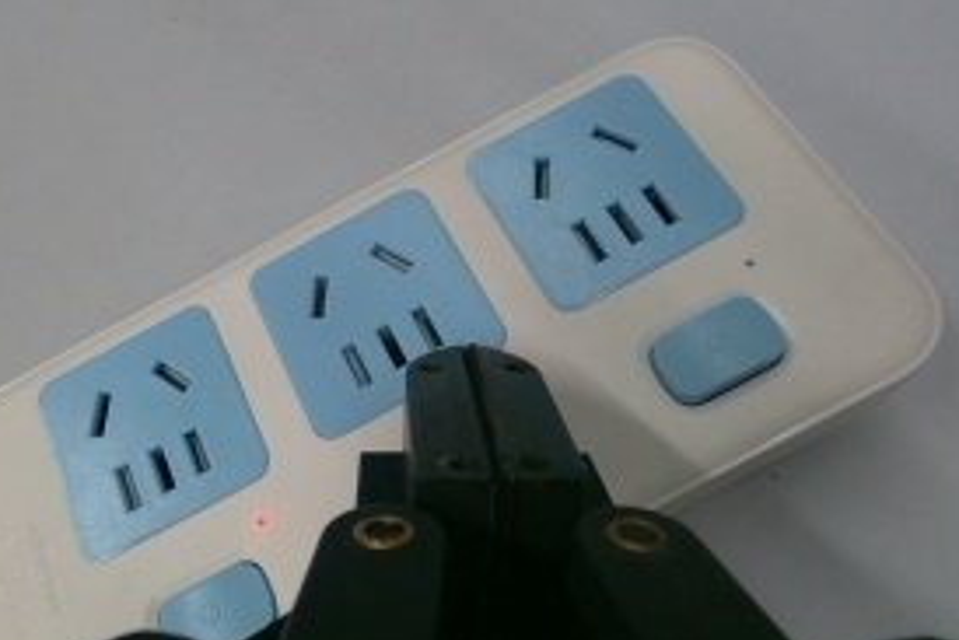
For moving the small blue switch at <719, 347> to the power strip at <631, 239>, state the direction in the image: up or down. -> up
From this view, does the small blue switch at <719, 347> appear wider than 24 millimetres? -> No
